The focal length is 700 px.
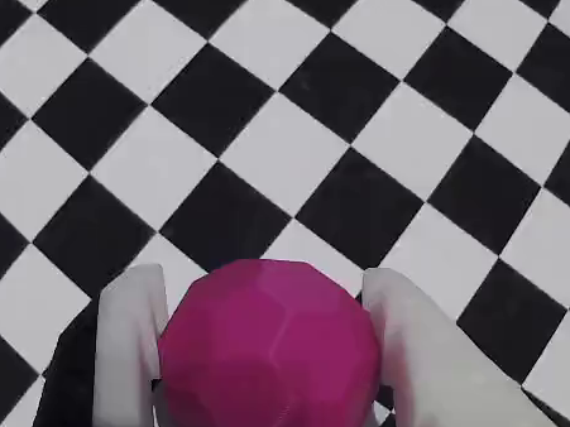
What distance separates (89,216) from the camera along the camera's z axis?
0.468 feet

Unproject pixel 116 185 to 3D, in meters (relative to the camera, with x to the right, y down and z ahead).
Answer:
(-0.036, -0.006, 0.145)

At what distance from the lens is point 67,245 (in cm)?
14.1

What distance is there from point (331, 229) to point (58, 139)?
0.063 metres

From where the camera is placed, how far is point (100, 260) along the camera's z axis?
14.0cm

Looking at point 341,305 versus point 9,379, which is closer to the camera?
point 341,305

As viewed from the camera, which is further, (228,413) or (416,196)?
(416,196)

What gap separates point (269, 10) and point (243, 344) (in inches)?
3.48

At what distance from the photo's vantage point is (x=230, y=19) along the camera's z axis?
15.7 cm

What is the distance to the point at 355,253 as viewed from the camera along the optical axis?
0.142m

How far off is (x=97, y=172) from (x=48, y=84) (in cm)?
2.6

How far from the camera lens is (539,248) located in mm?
144

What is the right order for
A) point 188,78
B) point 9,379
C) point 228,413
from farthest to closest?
point 188,78 > point 9,379 > point 228,413

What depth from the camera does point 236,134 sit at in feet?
0.488

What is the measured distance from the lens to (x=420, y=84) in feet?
0.504

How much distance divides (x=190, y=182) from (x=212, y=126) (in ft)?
0.044

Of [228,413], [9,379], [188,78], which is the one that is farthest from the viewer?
[188,78]

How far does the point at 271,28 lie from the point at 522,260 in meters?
0.078

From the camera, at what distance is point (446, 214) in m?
0.145

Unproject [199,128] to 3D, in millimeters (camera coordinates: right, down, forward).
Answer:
(-19, -18, 149)

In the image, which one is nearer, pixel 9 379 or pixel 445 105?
pixel 9 379

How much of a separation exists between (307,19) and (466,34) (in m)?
0.039

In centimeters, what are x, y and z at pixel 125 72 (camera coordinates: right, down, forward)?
(-3.6, -3.2, 15.2)
